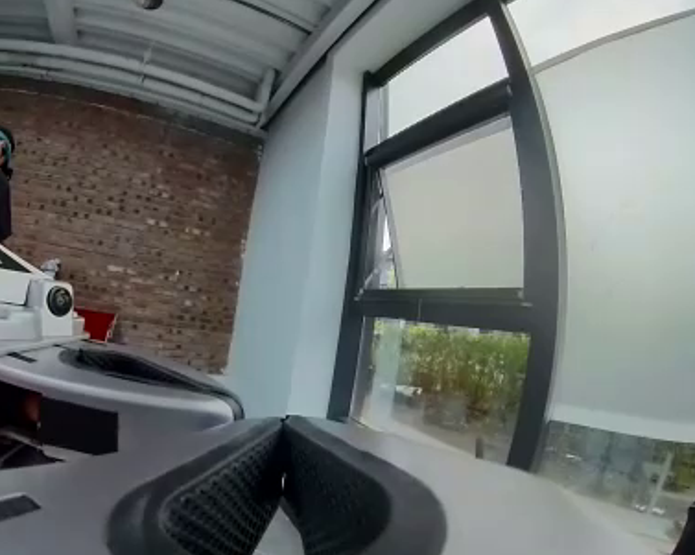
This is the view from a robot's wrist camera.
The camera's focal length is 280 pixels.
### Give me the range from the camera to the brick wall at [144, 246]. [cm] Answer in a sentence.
The distance between the lens and the brick wall at [144, 246] is 174.0cm.

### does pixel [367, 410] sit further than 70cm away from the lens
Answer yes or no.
Yes

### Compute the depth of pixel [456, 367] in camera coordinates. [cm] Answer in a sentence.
Pixel [456, 367] sits 107.7cm from the camera.

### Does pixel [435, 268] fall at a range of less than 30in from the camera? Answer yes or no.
No

